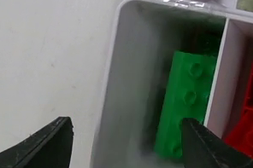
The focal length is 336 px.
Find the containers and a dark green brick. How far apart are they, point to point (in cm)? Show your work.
Containers: pixel (117, 135), depth: about 18.3 cm
Dark green brick: pixel (186, 103), depth: about 19.4 cm
Offset in the image plane: about 4.3 cm
Depth offset = 19.4 - 18.3 = 1.1 cm
Distance = sqrt(offset in the image plane^2 + depth offset^2) = sqrt(4.3^2 + 1.1^2) = 4.4 cm
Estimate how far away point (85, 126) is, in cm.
32.6
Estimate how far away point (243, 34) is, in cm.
19.4
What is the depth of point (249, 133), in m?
0.22
